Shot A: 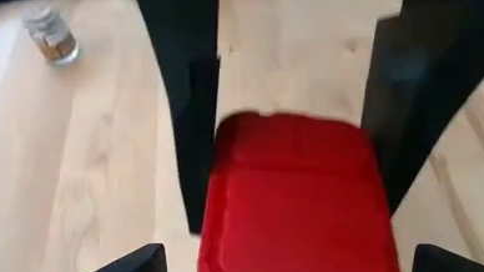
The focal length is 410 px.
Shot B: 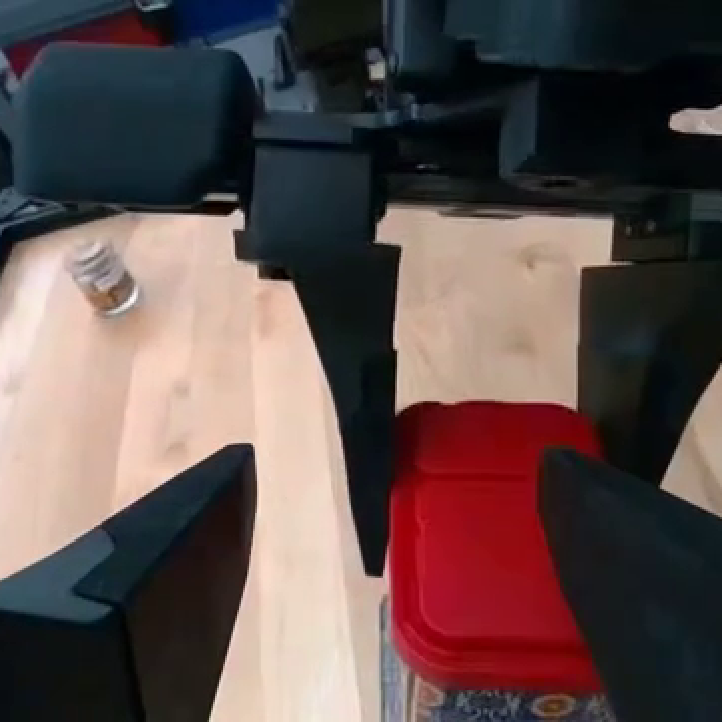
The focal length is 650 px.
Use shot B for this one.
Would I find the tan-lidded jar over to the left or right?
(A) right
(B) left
(B) left

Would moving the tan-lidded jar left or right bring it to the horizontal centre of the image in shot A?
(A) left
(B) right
(B) right

